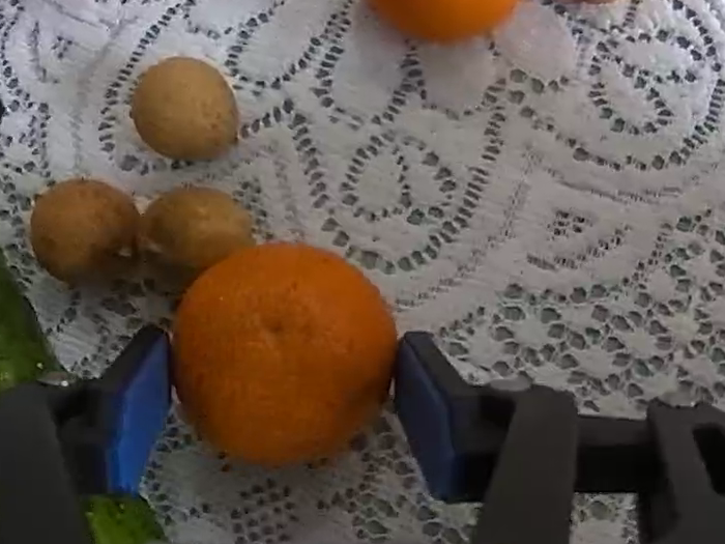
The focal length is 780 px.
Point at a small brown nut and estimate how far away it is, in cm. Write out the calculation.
Position in the image: (81, 227)
Opposite edges: (30, 242), (138, 215)
Apparent span = sqrt((138 - 30)^2 + (242 - 215)^2) = 111 px
Physical span: about 2.8 cm
Depth = focal length * physical span / apparent span = 780 * 2.8 / 111 = 19.7 cm
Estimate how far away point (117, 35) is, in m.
0.230
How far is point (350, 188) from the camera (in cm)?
19.7
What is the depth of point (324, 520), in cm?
16.4
